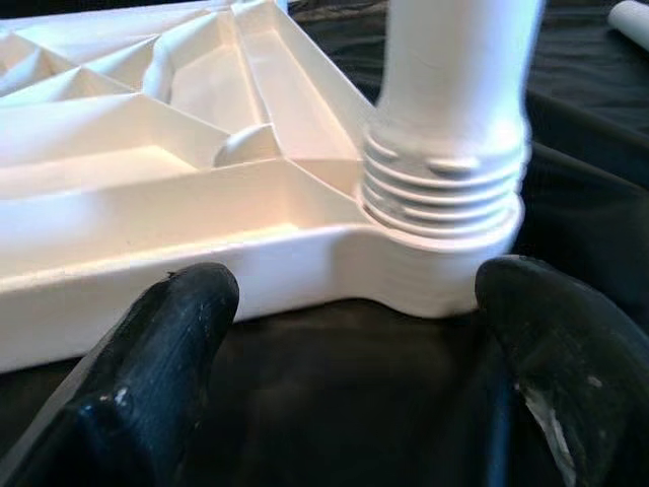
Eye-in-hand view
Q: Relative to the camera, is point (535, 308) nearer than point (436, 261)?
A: yes
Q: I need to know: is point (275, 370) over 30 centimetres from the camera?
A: no
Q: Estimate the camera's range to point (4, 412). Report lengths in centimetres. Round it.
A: 12
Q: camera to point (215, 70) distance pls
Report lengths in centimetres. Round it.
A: 30
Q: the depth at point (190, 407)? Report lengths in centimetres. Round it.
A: 7
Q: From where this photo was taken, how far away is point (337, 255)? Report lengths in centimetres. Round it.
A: 13
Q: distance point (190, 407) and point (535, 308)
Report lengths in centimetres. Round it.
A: 7
